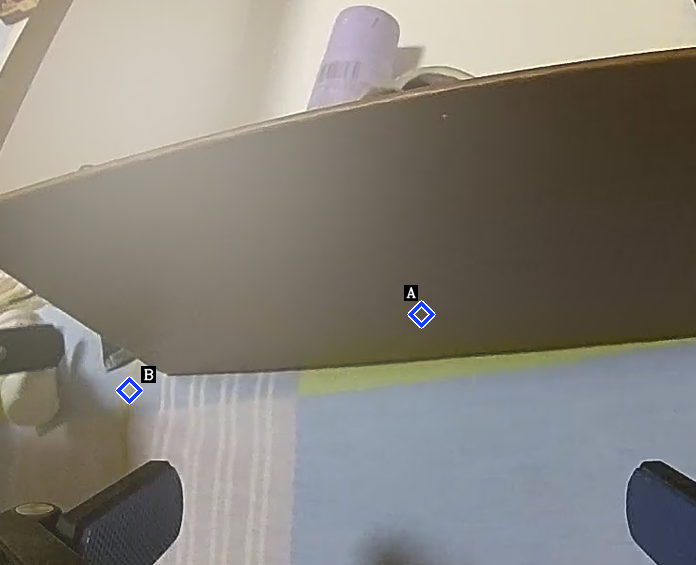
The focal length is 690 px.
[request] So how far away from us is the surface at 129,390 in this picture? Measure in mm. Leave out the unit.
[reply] 274
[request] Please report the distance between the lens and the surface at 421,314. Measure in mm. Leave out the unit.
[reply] 196
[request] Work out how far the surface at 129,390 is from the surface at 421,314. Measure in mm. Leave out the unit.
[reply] 138
